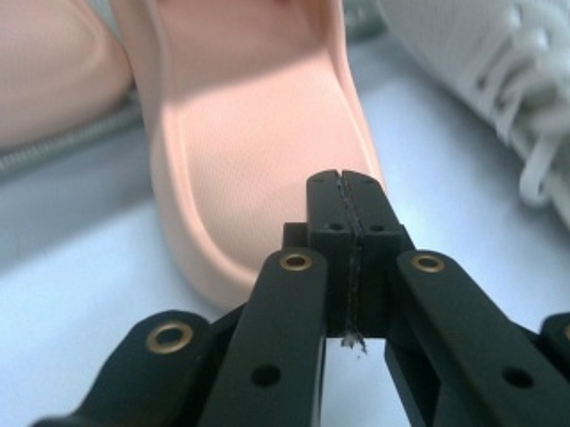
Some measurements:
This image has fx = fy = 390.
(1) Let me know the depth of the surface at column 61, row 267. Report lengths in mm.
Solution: 149
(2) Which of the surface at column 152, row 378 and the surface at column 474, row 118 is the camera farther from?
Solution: surface at column 474, row 118
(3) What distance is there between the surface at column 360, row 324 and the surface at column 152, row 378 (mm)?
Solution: 46
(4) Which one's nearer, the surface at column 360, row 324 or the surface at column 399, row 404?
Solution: surface at column 360, row 324
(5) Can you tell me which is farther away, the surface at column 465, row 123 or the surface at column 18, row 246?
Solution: surface at column 465, row 123
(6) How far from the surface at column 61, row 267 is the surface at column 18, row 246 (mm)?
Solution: 19
